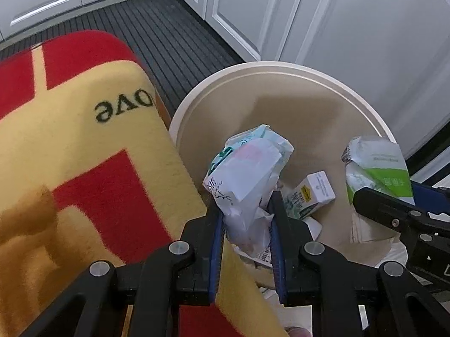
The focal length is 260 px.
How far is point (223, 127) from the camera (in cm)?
35.2
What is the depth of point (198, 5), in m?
1.017
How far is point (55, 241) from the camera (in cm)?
11.0
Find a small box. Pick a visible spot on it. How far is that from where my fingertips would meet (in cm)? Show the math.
Where the fingertips would meet: at (244, 206), depth ≈ 13.1 cm
Small box: at (313, 192), depth ≈ 38.3 cm
Forward = object depth - fingertip depth = 38.3 - 13.1 = 25.2 cm
Right of the fingertips ≈ 10.4 cm
Down from the fingertips ≈ 4.8 cm
Distance = sqrt(forward^2 + right^2 + down^2) = sqrt(25.2^2 + 10.4^2 + 4.8^2) = 27.7 cm
